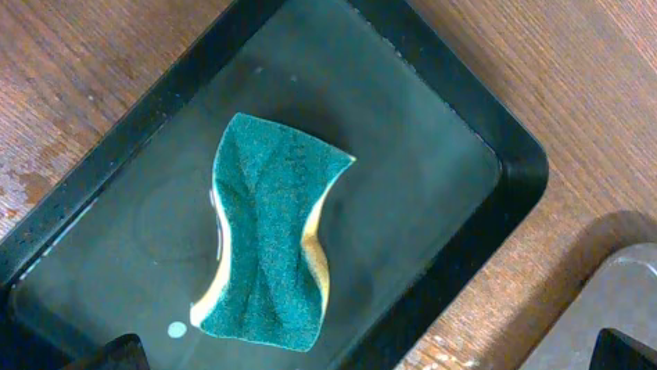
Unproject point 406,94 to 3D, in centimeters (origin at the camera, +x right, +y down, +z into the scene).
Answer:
(4.9, -5.5, 27.5)

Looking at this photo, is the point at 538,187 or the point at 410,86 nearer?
the point at 538,187

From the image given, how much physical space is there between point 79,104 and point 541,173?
0.258m

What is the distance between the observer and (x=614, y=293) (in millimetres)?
297

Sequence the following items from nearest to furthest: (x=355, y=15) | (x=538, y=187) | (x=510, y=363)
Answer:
(x=538, y=187), (x=355, y=15), (x=510, y=363)

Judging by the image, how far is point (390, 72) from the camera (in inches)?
10.74

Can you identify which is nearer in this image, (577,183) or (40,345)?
(40,345)

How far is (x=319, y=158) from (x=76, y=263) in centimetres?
14.5

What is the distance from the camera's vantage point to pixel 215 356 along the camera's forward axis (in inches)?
10.54

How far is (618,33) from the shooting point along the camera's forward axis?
0.293m

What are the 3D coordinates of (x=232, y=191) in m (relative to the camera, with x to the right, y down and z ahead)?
(-0.048, 0.004, 0.234)

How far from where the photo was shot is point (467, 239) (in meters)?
0.271

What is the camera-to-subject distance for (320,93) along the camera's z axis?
0.269 m

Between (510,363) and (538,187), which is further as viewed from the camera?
(510,363)

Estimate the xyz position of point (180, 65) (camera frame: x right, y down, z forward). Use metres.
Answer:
(-0.070, -0.057, 0.224)

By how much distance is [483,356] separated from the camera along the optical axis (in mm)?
289

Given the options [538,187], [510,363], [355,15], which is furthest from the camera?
[510,363]

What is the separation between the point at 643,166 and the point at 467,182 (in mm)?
137

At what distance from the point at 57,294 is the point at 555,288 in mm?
305

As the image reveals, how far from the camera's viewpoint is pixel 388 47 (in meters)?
0.272

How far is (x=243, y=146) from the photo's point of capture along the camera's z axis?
0.764 ft

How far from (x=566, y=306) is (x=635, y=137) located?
0.423ft

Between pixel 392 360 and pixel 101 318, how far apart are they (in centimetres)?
16.3
